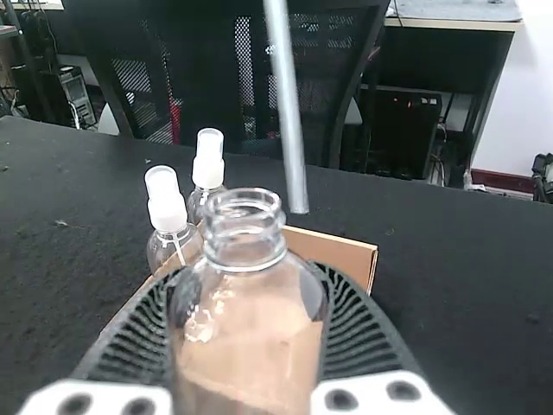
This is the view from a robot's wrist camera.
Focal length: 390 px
viewer distance to the dark desk seen at (449,34) = 159.1 centimeters
camera range to the capped bottle seen at (165,245) = 21.9 centimeters
the white wall seen at (527,96) observed depth = 161.1 centimeters
